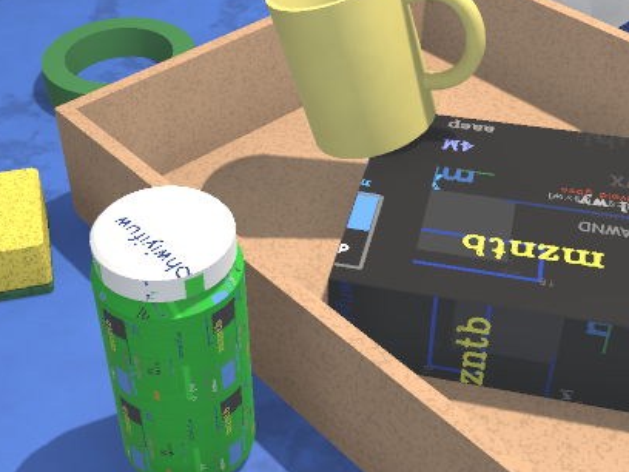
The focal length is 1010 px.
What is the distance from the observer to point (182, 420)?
1.377 ft

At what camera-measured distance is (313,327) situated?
439mm

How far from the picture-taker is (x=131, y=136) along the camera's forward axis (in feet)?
1.957

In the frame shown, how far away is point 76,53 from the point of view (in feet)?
2.365

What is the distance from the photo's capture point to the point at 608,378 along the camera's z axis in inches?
18.65

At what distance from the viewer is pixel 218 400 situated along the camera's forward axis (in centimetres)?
42.1

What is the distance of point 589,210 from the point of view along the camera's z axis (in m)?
0.513

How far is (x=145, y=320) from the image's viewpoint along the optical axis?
38.2cm

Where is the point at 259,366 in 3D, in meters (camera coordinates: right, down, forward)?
(-0.027, 0.064, 0.500)

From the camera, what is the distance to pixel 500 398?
0.492 metres
